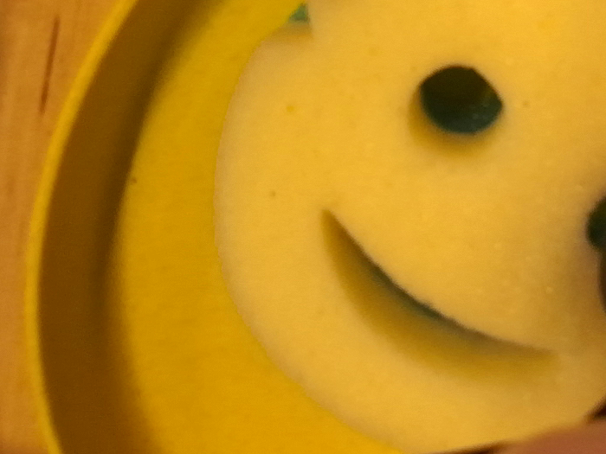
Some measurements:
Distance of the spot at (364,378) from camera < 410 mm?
yes
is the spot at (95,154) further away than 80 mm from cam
yes
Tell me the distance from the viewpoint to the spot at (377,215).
160 mm
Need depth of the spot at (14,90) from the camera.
192 mm
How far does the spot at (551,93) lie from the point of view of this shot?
148 mm
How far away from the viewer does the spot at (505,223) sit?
156 mm
